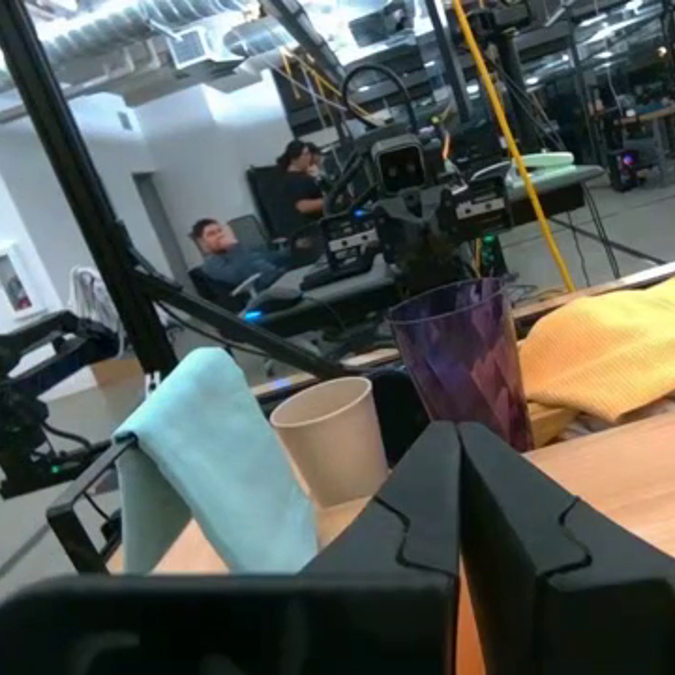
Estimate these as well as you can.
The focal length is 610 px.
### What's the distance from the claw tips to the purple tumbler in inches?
Approximately 11.9 inches

